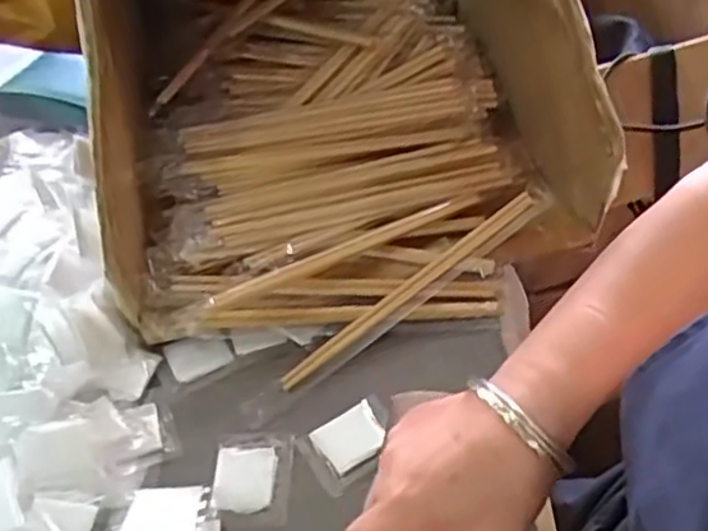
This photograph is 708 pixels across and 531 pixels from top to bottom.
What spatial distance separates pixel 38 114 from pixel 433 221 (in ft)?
1.11

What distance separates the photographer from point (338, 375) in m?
0.53

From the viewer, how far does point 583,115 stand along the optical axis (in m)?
0.57

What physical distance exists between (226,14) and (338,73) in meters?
0.13

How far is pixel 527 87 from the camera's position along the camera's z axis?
64.4cm

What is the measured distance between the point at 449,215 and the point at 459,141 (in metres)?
0.08

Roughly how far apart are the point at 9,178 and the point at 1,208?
1.06 inches

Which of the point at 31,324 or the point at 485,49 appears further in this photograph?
the point at 485,49

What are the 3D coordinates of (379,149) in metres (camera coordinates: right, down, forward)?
(0.021, -0.093, 0.605)

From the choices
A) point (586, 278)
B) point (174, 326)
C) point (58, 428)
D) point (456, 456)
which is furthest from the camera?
point (174, 326)

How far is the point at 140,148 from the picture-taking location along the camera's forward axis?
0.59m

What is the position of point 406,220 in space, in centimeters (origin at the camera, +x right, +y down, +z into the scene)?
(4.0, -3.5, 57.4)

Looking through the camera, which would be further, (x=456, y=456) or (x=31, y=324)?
(x=31, y=324)

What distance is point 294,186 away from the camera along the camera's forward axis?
582 mm

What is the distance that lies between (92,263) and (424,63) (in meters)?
0.32

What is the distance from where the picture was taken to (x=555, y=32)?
1.962ft

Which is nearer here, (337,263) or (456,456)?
(456,456)

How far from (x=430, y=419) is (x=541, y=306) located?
597mm

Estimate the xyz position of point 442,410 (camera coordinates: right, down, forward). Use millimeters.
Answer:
(45, 74, 382)

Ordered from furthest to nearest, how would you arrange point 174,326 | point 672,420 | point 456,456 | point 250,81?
point 250,81 > point 174,326 > point 456,456 > point 672,420

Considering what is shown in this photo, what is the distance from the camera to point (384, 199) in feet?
1.89

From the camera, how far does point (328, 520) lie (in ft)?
1.53

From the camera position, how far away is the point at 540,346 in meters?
0.38
